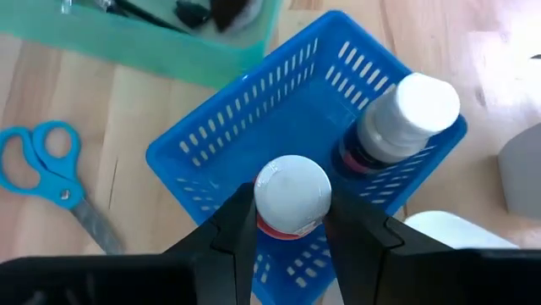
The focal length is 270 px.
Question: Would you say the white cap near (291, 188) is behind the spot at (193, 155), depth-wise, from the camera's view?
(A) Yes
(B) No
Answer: (B) No

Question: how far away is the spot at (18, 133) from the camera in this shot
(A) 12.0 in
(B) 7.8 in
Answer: (B) 7.8 in

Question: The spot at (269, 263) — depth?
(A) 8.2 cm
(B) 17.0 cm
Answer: (B) 17.0 cm

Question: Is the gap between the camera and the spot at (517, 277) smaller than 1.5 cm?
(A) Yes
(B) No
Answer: (B) No

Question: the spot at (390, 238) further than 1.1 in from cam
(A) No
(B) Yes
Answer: (B) Yes

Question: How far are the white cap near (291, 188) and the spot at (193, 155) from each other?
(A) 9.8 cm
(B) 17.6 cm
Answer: (A) 9.8 cm

